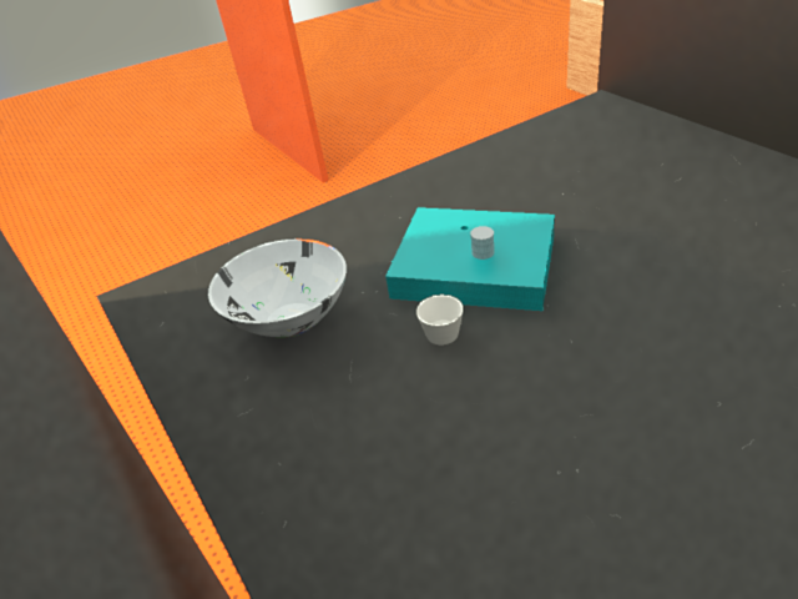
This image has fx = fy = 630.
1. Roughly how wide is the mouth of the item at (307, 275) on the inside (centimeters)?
16.5 centimeters
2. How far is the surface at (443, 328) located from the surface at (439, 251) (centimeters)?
15.3 centimeters
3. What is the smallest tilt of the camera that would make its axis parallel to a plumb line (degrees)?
51°
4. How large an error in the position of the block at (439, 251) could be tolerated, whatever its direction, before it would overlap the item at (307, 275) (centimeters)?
5.5 centimeters
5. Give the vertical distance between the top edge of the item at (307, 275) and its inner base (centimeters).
6.9 centimeters
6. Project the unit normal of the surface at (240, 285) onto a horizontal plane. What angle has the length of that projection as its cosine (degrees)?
34°
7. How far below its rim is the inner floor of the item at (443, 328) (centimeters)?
3.4 centimeters
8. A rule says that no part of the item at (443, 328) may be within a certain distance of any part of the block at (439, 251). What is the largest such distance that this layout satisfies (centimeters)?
3.1 centimeters
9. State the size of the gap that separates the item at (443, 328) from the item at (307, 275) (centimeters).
9.8 centimeters
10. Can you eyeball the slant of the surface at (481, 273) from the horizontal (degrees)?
0°
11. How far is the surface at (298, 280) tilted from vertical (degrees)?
42°
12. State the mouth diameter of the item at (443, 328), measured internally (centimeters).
5.4 centimeters
